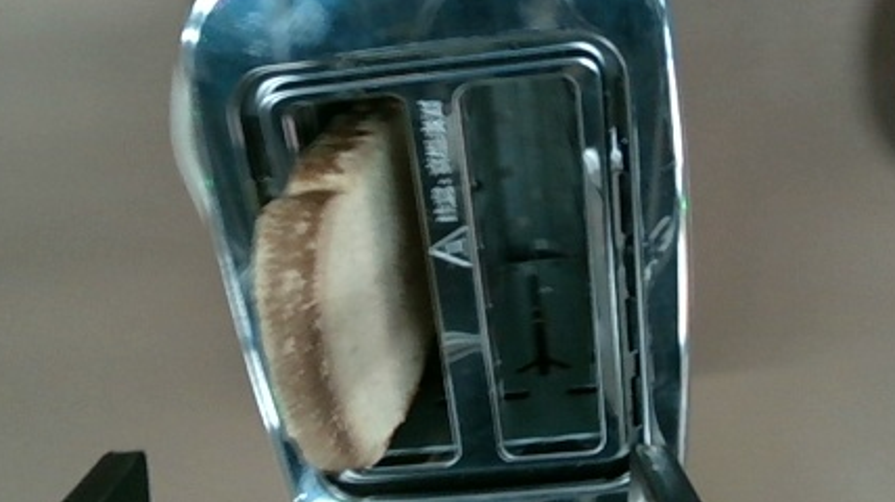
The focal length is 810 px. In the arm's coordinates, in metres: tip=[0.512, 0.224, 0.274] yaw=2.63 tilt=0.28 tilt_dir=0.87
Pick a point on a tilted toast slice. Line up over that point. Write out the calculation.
Tilted toast slice: at (346, 295)
Where the gripper would land: (430, 234)
Offset right in the picture ~ -0.023 m
Offset up in the picture ~ -0.007 m
Picture right, in the arm's axes = (cos(yaw), sin(yaw)) = (cos(2.63), sin(2.63)) = (-0.872, 0.490)
Picture up, in the arm's axes = (-sin(yaw), cos(yaw)) = (-0.490, -0.872)
Move = offset right * picture right + offset up * picture up = -0.023 * (-0.872, 0.490) + (-0.007) * (-0.490, -0.872) = (0.023, -0.005) m
New position = tip + move = (0.512, 0.224) + (0.023, -0.005) = (0.535, 0.219) m
Distance to move = sqrt(0.023**2 + (-0.005)**2) = 0.024 m
Already lined up (within 0.02 m)? 0.024 >= 0.02, so no
